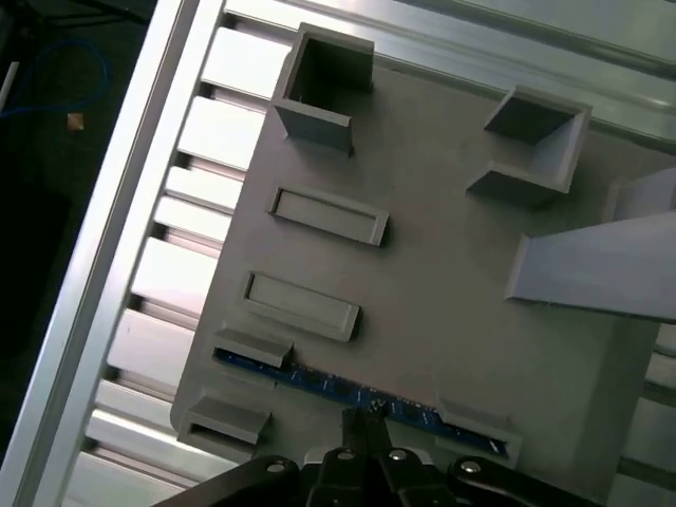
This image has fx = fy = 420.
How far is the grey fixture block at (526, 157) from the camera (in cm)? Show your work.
Real span ~ 5.0 cm
Endpoints: (514, 203), (545, 93)
Span in pixels = sqrt((545 - 514)**2 + (203 - 93)**2) = 114 px
Distance from the camera = focal length * real span / span in pixels = 420 * 5.0 / 114 = 18.4 cm
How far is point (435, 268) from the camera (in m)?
0.207
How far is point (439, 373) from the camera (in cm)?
20.5
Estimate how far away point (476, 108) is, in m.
0.208
